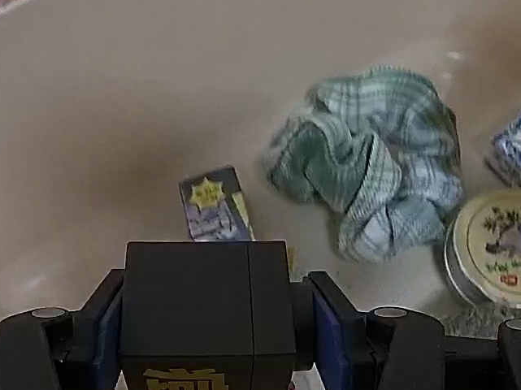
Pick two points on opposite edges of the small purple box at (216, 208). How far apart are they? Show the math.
Actual size ≈ 2.3 cm
Endpoints: (185, 215), (244, 202)
Size in pixels = √((244 − 185)² + (215 − 202)²) = 60 px
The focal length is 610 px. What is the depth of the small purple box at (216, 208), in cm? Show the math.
Depth = focal length × actual size ÷ size in pixels = 610 × 2.3 ÷ 60 = 23.4 cm
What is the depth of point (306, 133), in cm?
22.7
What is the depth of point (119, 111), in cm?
22.3
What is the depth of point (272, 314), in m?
0.125
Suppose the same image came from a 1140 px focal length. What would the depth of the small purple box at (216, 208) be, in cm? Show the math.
Depth = focal length × actual size ÷ size in pixels = 1140 × 2.3 ÷ 60 = 43.7 cm
